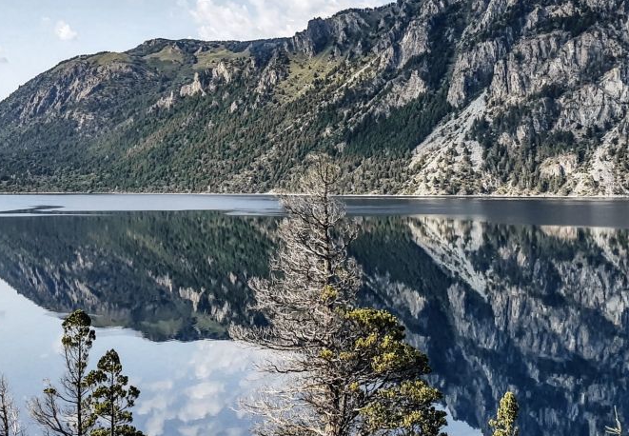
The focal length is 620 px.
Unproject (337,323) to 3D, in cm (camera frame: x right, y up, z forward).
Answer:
(85, -343, 2082)

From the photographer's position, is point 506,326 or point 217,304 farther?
point 217,304

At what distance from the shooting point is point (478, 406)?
4022 cm

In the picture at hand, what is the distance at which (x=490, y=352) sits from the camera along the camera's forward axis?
50.3 meters

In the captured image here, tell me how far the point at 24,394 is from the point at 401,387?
31.6 meters

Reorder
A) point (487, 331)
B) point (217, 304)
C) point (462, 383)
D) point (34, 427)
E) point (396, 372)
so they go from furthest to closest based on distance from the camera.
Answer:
point (217, 304), point (487, 331), point (462, 383), point (34, 427), point (396, 372)

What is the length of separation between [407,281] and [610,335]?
27479 millimetres

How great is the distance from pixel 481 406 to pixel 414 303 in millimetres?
24644

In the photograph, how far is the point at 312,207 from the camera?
2374 centimetres

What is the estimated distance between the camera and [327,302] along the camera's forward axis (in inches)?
833

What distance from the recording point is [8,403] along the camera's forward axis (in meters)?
25.4

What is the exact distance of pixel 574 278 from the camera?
7188 cm

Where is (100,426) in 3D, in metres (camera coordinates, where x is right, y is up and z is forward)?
(-8.58, -8.47, 27.82)

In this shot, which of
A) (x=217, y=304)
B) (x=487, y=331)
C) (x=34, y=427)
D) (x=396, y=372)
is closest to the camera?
(x=396, y=372)

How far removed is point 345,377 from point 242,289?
55.3 m

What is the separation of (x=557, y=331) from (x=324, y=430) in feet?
127

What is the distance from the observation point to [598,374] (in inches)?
1721

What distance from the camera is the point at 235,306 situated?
224 feet

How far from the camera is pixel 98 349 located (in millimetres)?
53491

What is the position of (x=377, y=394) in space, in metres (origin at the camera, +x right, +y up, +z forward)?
(2.11, -5.62, 20.33)

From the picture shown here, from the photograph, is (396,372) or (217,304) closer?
(396,372)

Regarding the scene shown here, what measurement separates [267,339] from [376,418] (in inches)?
193

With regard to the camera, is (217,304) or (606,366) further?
(217,304)
